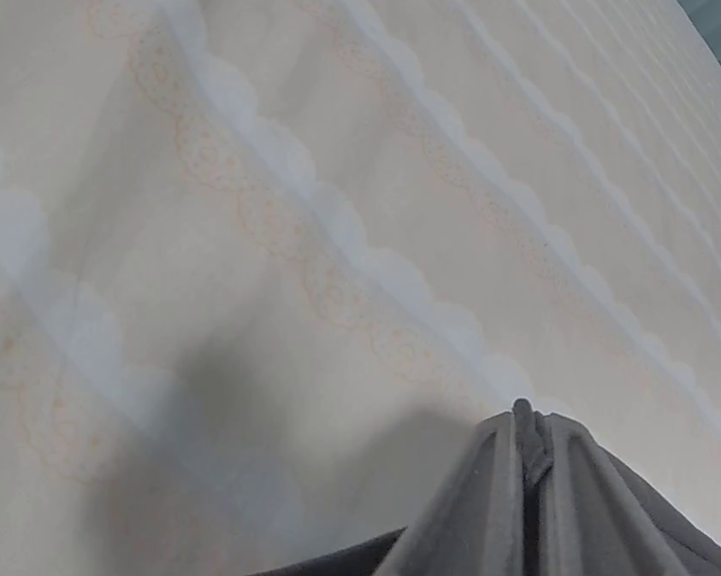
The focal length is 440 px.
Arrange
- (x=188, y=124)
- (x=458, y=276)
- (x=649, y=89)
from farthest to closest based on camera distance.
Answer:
(x=649, y=89), (x=458, y=276), (x=188, y=124)

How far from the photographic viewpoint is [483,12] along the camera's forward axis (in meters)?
0.229

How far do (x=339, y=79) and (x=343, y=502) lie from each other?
14.4 cm

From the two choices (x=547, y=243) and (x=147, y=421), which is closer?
(x=147, y=421)

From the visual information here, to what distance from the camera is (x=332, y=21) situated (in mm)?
171

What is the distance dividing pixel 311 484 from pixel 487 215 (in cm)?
12.2

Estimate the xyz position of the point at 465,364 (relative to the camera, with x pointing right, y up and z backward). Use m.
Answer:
(0.036, -0.028, -0.156)

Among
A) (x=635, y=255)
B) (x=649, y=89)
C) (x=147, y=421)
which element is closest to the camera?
(x=147, y=421)

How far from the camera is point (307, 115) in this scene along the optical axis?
0.154 meters

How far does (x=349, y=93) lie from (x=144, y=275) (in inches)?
3.89

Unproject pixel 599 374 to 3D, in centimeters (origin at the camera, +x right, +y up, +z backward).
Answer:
(10.6, -4.4, -18.5)

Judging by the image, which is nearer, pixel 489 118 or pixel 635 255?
pixel 489 118

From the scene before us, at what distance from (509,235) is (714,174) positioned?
379mm

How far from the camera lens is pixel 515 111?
0.704 feet

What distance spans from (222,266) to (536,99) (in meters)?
0.199

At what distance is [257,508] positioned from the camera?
0.114 meters

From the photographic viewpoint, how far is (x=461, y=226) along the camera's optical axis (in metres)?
0.174

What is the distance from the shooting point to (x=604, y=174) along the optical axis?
0.795 ft

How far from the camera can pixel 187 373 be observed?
4.65 inches

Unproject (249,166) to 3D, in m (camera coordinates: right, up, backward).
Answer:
(-0.036, 0.036, -0.140)

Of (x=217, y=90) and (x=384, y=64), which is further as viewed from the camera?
(x=384, y=64)

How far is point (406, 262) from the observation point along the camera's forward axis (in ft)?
0.516

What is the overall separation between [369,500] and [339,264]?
0.231 feet
